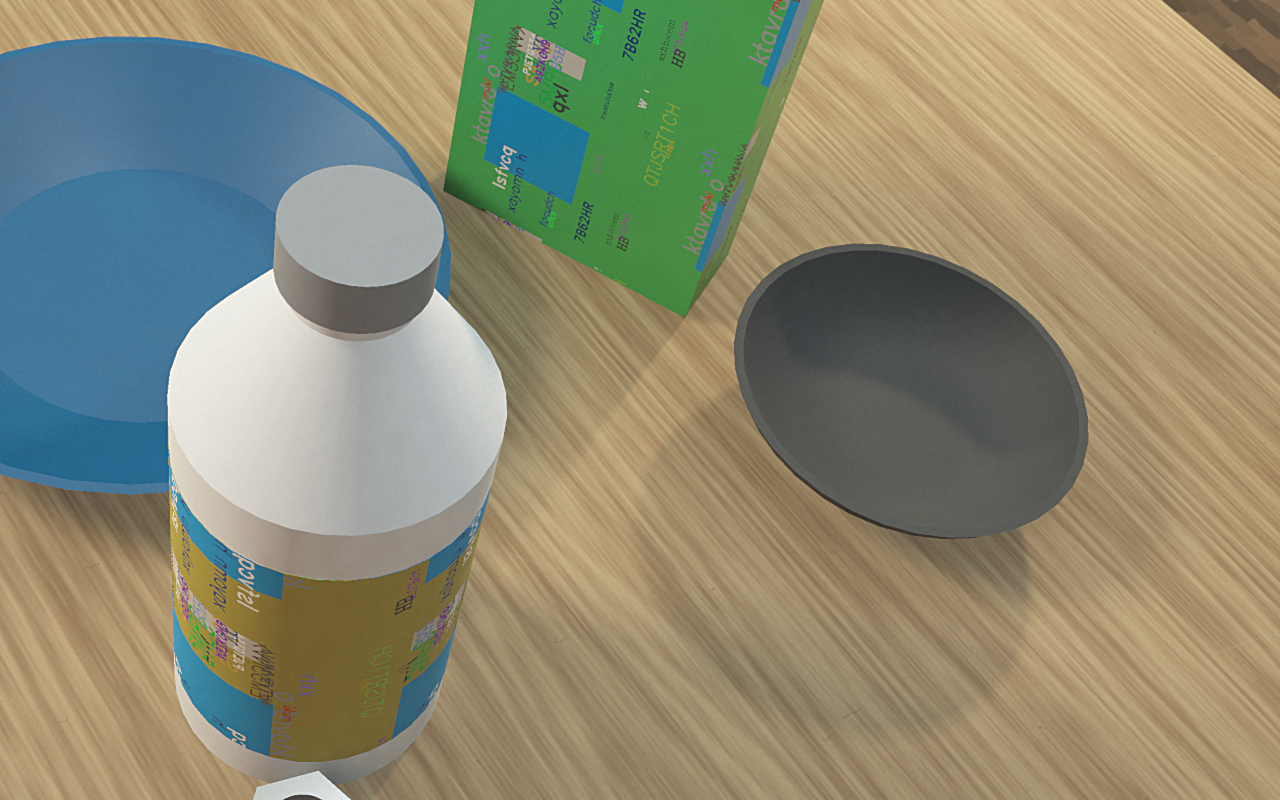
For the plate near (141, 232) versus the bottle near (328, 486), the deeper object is the plate.
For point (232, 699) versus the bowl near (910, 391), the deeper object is the bowl near (910, 391).
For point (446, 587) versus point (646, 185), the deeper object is point (646, 185).
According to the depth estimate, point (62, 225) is 48.2 cm from the camera.
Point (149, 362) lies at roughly 45.9 cm from the camera.
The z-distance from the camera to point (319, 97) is 51.1 cm.
